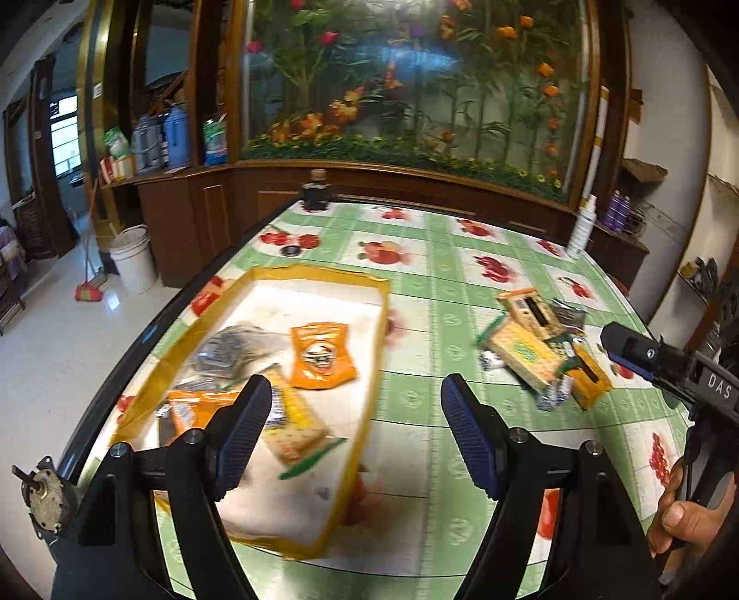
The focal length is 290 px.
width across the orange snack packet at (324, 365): 2.1 inches.
